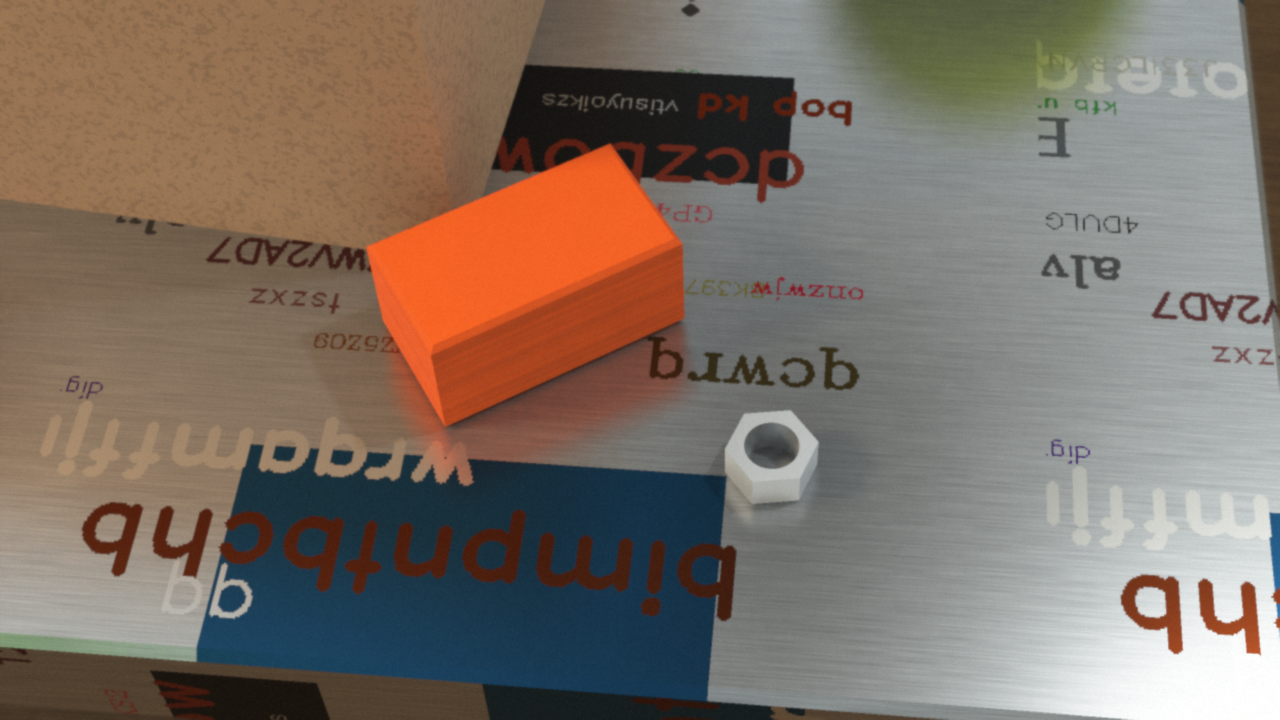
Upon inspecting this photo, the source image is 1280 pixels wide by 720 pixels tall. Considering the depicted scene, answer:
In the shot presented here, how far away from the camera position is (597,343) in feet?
1.335

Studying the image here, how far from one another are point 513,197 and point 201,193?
7.3 cm

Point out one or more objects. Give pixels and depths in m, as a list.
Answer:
- nut [775, 435]: 0.395 m

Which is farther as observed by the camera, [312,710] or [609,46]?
[609,46]

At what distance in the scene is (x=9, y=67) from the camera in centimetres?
40.5

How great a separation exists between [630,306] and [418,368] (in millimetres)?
45

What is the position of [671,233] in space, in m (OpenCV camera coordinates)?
(0.006, -0.025, 0.396)

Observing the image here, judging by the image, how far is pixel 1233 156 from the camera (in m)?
0.439

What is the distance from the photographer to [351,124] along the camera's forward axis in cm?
39.8

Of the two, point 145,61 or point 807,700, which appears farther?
point 145,61

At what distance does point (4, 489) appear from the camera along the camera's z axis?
39.8cm

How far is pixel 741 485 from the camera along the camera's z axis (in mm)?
390

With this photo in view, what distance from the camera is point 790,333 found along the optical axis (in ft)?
1.359

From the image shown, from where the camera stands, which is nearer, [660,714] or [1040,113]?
[660,714]

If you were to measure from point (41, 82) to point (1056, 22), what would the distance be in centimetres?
23.0

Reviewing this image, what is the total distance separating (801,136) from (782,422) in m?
0.084

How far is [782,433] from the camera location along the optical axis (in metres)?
0.393

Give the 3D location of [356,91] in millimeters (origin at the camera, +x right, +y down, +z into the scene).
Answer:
(-56, -53, 389)
